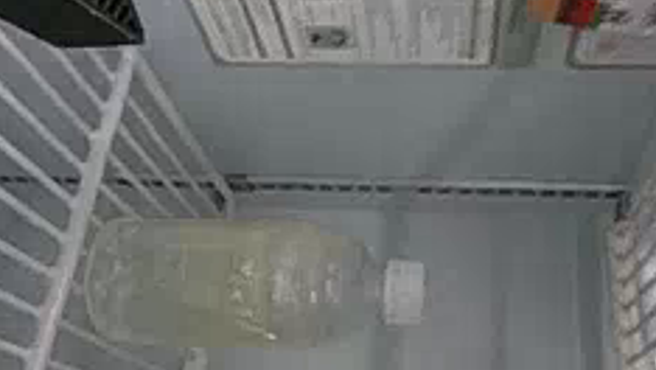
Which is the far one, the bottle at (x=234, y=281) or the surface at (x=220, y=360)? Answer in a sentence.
The surface at (x=220, y=360) is farther.
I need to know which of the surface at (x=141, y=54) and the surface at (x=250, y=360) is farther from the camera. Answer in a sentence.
The surface at (x=250, y=360) is deeper.
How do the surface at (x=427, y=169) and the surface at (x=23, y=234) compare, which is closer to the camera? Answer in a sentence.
The surface at (x=427, y=169) sits closer.
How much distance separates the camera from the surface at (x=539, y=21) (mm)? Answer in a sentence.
The surface at (x=539, y=21) sits about 275 mm away.
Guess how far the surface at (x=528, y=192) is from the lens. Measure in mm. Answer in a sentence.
It's roughly 408 mm from the lens.
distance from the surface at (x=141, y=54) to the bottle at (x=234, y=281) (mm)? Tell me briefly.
approx 142 mm
